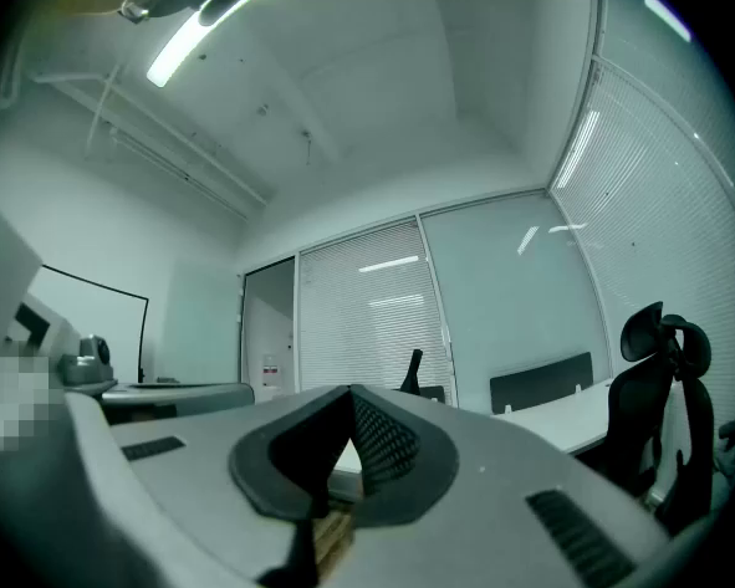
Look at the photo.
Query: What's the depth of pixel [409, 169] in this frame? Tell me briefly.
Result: Roughly 5.6 feet.
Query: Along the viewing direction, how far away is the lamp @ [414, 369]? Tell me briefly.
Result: Around 2.8 feet.
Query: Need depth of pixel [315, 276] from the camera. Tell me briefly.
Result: Somewhere near 5.8 feet.
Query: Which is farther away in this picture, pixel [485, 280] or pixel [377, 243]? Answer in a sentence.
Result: Pixel [377, 243] is further.
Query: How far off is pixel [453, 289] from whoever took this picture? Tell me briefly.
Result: Close to 4.3 feet.
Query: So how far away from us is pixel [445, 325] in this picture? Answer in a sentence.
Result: I'd say 4.2 feet.
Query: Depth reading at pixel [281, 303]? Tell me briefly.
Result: Looks like 7.6 feet.
